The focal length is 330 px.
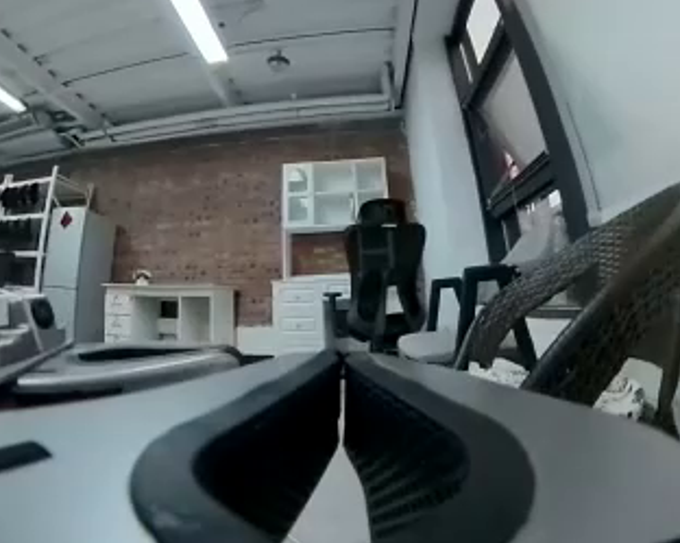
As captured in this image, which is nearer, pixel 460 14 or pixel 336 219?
pixel 460 14

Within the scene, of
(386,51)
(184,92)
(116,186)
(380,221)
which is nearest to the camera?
(380,221)

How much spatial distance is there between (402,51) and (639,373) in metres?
2.93

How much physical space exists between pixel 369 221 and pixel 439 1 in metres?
1.71

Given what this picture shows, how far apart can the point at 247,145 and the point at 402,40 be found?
6.485ft

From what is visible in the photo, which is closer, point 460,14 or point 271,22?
point 460,14

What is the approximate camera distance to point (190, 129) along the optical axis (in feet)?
10.67

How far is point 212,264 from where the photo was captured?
129.50 inches

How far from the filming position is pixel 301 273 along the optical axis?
317.9 centimetres

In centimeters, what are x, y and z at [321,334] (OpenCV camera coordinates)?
(-13.8, 47.6, 250.2)

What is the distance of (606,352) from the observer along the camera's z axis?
23.5cm

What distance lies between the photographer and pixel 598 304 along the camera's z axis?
8.94 inches

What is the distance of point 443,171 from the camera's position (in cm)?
207.1

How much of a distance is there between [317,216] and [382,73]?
5.346 feet

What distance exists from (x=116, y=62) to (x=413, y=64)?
2.89 meters

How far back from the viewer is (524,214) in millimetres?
1791

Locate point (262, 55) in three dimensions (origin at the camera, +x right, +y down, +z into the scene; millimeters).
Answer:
(-756, -1989, 2615)

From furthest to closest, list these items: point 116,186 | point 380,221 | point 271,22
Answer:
point 116,186 > point 271,22 > point 380,221

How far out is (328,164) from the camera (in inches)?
118.77

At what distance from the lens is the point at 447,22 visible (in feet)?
6.48

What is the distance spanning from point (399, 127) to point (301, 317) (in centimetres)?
222.1

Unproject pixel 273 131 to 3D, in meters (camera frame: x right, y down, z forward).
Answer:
(-0.751, -1.515, 3.367)
